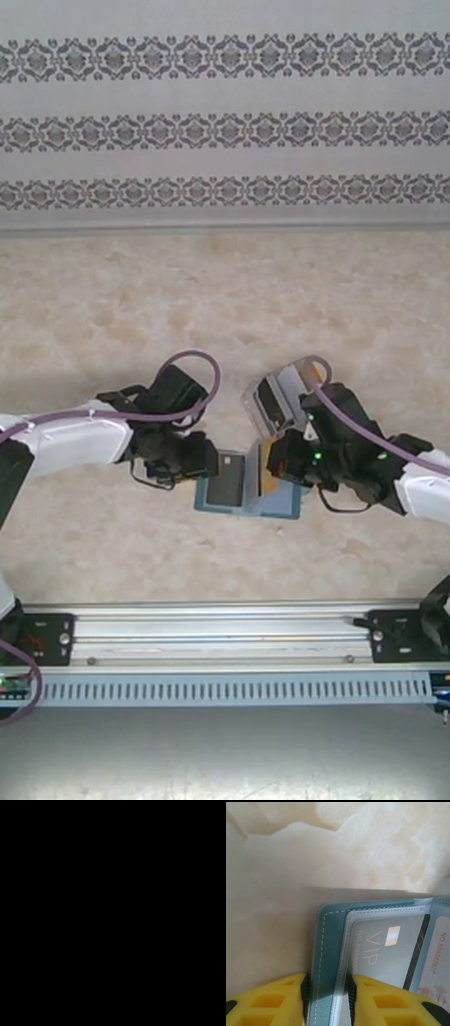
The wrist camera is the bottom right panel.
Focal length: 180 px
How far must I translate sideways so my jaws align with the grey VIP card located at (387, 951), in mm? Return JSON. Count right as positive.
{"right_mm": 31}
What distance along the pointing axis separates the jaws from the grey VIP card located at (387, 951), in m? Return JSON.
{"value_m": 0.011}
